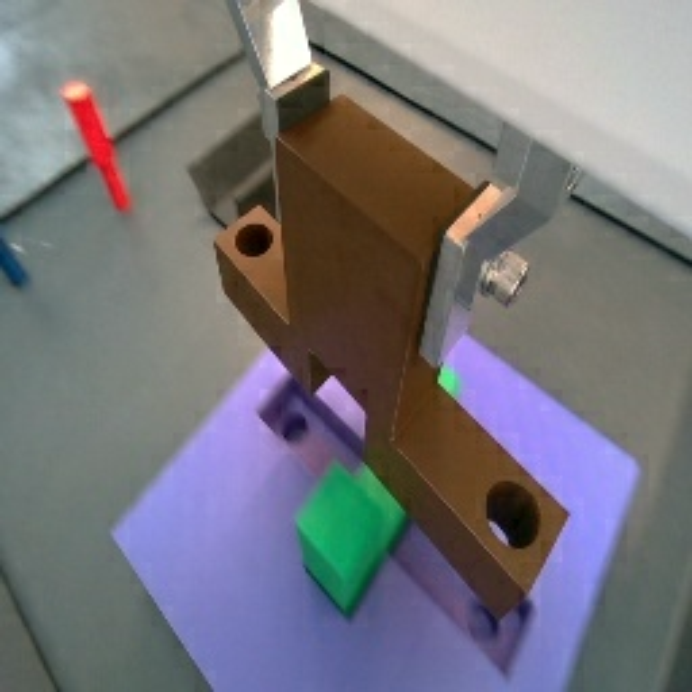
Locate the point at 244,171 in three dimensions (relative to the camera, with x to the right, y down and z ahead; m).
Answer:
(-0.103, -0.147, 0.467)

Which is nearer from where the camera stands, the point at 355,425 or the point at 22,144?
the point at 355,425

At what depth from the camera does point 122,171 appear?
49.4 centimetres

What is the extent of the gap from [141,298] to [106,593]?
7.96 inches

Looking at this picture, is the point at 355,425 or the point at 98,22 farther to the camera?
the point at 98,22

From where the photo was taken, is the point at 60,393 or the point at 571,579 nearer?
the point at 571,579

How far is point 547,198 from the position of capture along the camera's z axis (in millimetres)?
90

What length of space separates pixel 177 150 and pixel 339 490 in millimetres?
432

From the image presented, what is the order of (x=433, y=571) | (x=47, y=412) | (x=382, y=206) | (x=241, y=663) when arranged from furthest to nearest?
1. (x=47, y=412)
2. (x=433, y=571)
3. (x=241, y=663)
4. (x=382, y=206)

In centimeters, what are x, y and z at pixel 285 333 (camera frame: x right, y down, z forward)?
(-2.6, -0.6, 20.7)

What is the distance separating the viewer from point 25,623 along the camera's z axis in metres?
0.280

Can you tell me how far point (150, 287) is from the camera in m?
0.411

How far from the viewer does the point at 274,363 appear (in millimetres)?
301

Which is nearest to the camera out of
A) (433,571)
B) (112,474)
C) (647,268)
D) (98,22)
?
(433,571)

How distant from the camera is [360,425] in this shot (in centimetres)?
27.8

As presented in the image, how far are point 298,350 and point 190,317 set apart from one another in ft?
0.740

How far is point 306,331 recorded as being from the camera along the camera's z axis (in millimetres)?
187

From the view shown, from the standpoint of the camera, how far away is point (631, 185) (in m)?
0.060

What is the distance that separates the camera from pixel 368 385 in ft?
0.541

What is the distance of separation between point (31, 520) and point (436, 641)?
0.294 metres

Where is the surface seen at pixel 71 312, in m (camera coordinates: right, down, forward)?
(-0.253, -0.026, 0.399)

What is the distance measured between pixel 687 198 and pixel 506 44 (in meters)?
0.030

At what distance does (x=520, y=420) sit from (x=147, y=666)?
268 mm
